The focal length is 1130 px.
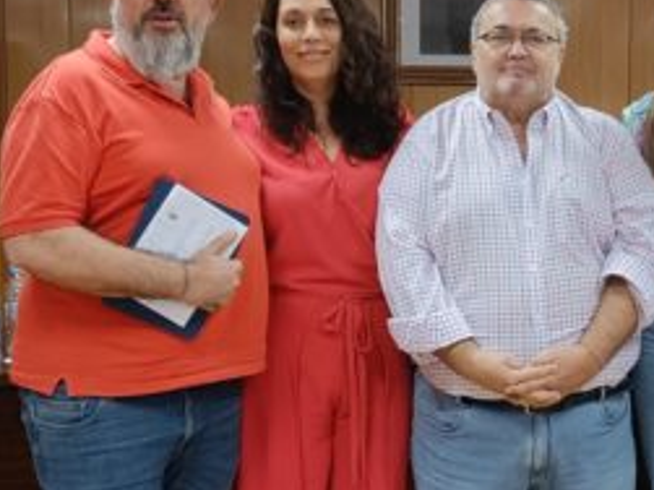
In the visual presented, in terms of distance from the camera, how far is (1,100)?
5133mm

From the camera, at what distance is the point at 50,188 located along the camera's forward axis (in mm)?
1956

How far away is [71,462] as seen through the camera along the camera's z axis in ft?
6.58

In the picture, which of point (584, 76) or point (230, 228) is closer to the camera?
point (230, 228)

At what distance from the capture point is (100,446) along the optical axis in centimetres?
200

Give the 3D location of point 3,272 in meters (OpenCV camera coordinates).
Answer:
(-1.36, 0.12, 5.20)

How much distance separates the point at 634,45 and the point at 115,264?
140 inches

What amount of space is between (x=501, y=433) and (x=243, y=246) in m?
0.57

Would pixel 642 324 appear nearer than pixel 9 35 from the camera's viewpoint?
Yes

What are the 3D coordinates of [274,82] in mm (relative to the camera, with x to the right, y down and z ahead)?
(-96, -316, 2251)

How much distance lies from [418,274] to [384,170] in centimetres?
29

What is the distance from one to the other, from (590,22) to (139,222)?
3393 millimetres

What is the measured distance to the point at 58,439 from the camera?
6.58 feet

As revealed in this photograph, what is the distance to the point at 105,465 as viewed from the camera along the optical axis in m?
2.01

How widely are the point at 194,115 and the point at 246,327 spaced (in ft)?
1.28

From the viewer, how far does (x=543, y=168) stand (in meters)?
2.03

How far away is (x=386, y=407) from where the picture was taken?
2.20 m

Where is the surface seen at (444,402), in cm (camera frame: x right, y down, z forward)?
(22, 29, 208)

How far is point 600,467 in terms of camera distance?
2014 mm

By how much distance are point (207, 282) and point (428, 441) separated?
1.64ft
